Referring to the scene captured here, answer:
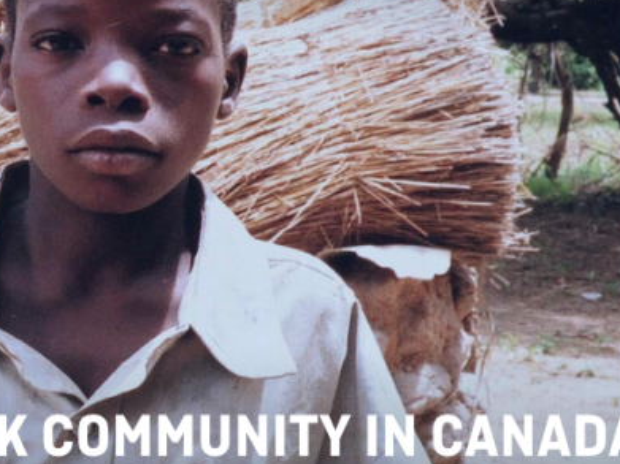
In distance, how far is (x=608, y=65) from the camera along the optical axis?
7944 mm

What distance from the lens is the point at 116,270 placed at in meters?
1.13

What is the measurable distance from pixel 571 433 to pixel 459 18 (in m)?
1.95

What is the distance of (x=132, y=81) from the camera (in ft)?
3.26

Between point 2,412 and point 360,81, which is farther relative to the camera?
point 360,81

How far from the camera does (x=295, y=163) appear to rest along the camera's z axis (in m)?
2.34

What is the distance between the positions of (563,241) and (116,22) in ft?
22.3

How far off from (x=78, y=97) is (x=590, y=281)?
5859mm

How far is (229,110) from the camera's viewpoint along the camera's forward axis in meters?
1.20

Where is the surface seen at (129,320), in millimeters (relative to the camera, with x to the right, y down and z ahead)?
(-197, 97, 1105)

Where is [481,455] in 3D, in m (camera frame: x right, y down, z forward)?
(0.50, 0.66, 3.10)

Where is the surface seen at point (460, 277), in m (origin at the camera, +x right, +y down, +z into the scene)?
(0.42, 0.13, 2.89)

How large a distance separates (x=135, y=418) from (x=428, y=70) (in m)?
1.66

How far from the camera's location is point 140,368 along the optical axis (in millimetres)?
1024

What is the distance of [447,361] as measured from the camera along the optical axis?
111 inches

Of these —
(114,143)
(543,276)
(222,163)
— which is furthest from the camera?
(543,276)

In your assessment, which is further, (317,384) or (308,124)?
(308,124)

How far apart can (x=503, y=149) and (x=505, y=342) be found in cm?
296

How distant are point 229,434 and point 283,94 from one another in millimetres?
1516

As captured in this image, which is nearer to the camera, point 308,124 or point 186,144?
point 186,144

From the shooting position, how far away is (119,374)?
1.03 m

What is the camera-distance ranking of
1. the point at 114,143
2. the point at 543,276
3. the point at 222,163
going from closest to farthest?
1. the point at 114,143
2. the point at 222,163
3. the point at 543,276

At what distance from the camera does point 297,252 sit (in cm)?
121
